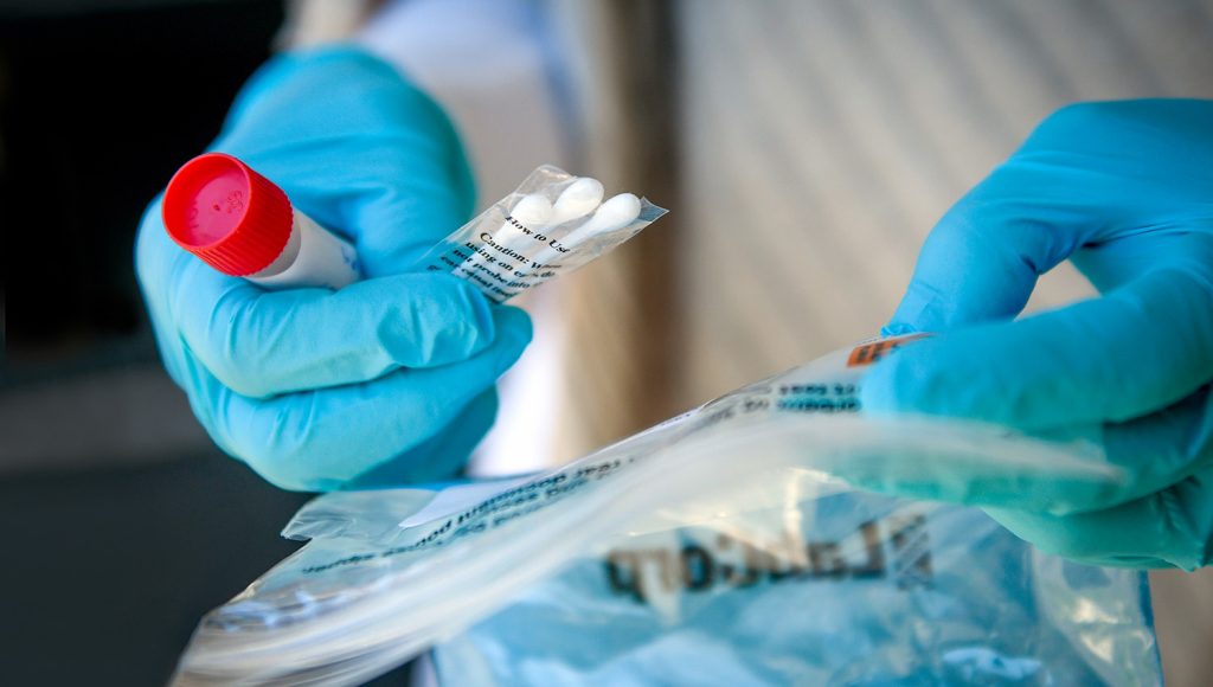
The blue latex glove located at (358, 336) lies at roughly 272 mm from the camera.
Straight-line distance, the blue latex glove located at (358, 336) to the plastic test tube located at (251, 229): 37 mm.
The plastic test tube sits 248 mm from the camera.
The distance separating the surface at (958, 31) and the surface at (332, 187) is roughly 208 mm.
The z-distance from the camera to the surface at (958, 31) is 381 mm.
